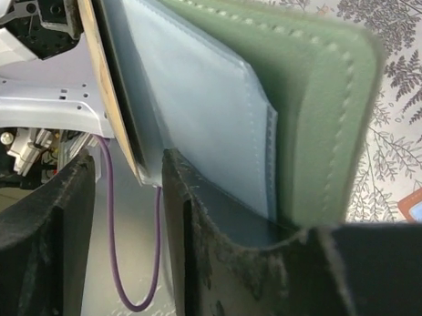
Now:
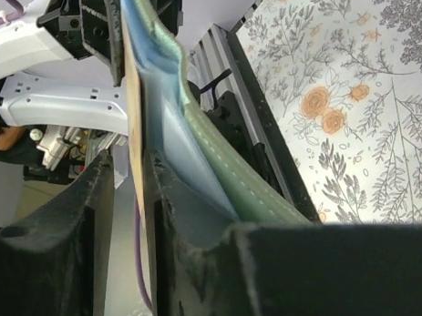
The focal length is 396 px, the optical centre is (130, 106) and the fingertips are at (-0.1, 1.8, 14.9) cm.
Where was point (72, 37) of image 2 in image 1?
[34, 36]
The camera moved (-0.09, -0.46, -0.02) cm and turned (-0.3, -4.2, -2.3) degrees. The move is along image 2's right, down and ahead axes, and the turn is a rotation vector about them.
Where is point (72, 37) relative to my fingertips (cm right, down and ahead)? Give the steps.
Same point in image 1: (34, 36)
Lens distortion: small
With the camera's turn undone = (34, 36) rotated by (0.3, 4.2, 2.3) degrees = (67, 32)
Shift in x = 67 − 72 = -5 px, too small to triangulate
Depth ≈ 37.6 cm
Right of the camera = (x − centre x) × depth / focal length = (72 − 130) × 37.6 / 396 = -5.5 cm
Down from the camera = (y − centre y) × depth / focal length = (37 − 106) × 37.6 / 396 = -6.6 cm
From the fingertips = (right, down, depth) − fingertips = (-5.5, -6.6, 37.6) − (-0.1, 1.8, 14.9) = (-5.4, -8.4, 22.7) cm
Would closing now pinch that exact spot? no
